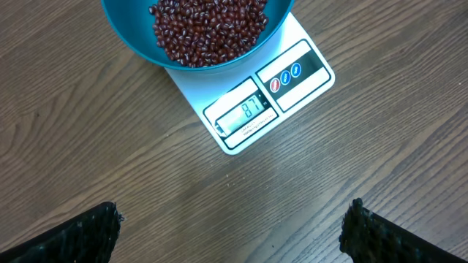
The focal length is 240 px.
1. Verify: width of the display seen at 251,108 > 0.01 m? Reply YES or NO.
YES.
